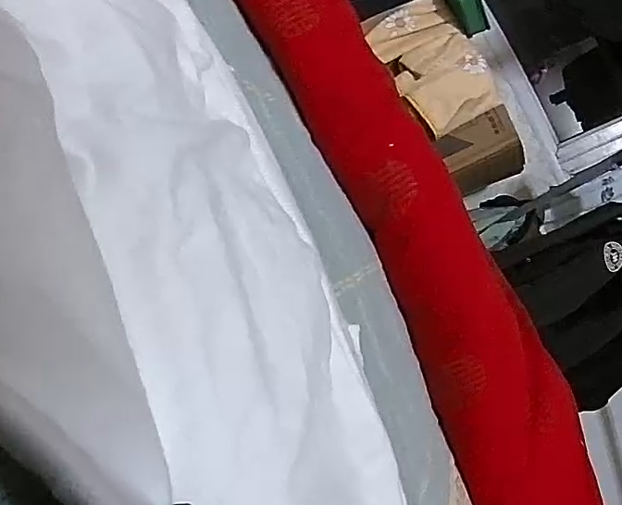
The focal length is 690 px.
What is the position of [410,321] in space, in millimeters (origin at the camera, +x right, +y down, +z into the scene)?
(96, 64, 662)

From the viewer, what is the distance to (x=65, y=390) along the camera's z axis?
8.7 centimetres

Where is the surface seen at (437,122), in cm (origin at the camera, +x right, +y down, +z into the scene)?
(31.9, -32.4, 169.1)

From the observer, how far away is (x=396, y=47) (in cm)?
170.1

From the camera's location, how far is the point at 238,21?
58.1 centimetres

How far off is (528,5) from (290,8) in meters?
1.88

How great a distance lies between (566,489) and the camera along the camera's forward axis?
674 millimetres

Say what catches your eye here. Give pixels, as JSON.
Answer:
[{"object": "white garment", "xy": [77, 209]}]

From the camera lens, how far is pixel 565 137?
7.355ft

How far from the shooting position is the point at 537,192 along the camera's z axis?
6.825 feet

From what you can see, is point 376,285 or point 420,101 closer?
point 376,285

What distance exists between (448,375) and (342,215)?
19.2cm

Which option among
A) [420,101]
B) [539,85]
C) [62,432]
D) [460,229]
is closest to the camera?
[62,432]

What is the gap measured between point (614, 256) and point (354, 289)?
1115 millimetres

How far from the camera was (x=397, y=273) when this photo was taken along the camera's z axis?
2.153 feet

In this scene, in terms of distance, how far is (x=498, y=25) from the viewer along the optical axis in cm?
224.0

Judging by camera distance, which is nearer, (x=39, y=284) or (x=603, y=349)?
(x=39, y=284)

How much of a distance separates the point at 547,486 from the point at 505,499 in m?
0.05
